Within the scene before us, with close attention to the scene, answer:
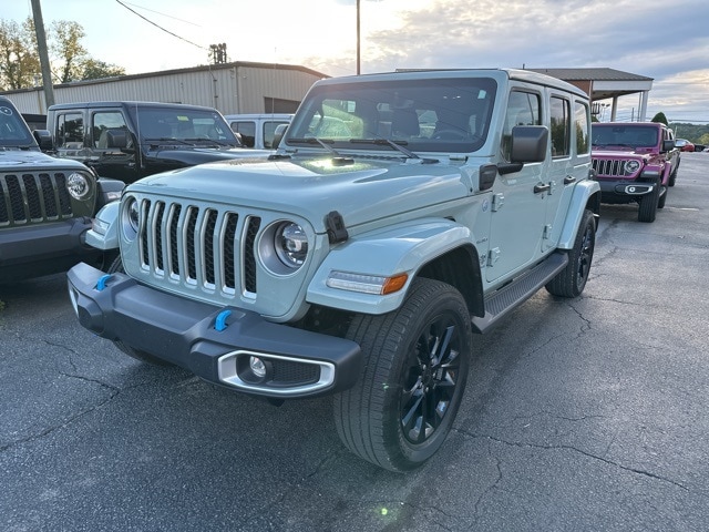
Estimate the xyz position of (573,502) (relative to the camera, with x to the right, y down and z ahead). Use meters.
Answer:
(0.97, 1.05, 2.36)

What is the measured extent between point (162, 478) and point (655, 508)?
2.23 m

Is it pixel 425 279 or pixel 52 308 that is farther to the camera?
pixel 52 308

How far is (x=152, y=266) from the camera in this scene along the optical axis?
2646 mm

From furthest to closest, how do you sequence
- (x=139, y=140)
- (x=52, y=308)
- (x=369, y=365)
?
1. (x=139, y=140)
2. (x=52, y=308)
3. (x=369, y=365)

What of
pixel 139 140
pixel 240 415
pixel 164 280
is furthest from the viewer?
pixel 139 140

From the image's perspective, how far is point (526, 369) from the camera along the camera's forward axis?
12.1ft

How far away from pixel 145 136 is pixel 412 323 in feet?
21.4

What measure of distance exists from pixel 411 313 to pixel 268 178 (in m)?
0.93

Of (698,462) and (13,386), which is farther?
(13,386)

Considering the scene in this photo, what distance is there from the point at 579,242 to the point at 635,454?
253 centimetres

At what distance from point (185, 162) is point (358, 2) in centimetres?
1960

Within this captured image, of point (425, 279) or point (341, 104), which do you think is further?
point (341, 104)

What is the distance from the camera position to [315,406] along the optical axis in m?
3.14

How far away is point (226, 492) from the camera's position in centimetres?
241

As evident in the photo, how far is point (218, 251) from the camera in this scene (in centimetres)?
231

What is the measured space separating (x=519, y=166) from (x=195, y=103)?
19.9 m

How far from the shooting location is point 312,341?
2.01 meters

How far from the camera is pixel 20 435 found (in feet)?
9.26

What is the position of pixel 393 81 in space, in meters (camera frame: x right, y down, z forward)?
(0.26, -1.24, 3.58)

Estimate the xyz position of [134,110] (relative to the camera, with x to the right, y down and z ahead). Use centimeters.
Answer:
(-312, -221, 755)

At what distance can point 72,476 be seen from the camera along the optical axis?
2508 mm

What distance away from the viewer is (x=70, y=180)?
4.59 m
